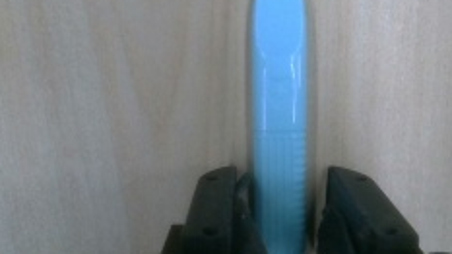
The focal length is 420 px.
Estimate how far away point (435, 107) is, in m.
0.105
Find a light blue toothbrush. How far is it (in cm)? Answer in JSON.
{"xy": [280, 30], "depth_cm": 8.4}
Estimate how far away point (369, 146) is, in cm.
10.9
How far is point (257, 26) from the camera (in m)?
0.084
